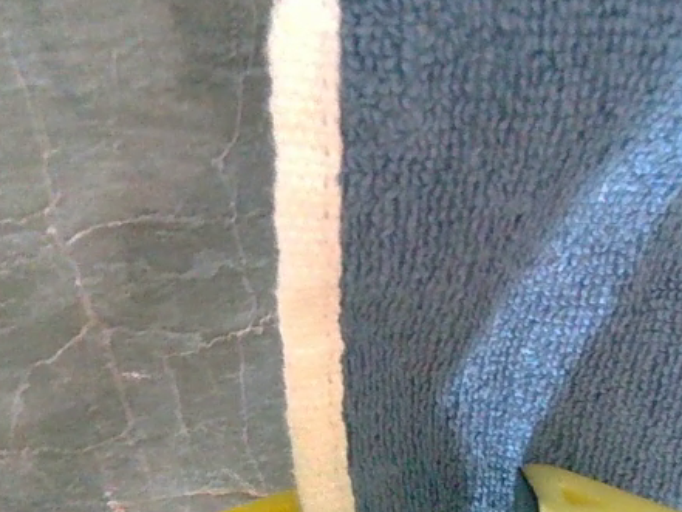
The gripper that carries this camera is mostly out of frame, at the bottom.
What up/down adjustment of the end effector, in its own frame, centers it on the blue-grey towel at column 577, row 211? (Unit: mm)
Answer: up 43
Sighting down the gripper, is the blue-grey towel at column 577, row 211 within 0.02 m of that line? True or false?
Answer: false
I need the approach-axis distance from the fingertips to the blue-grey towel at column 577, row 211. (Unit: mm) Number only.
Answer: 10
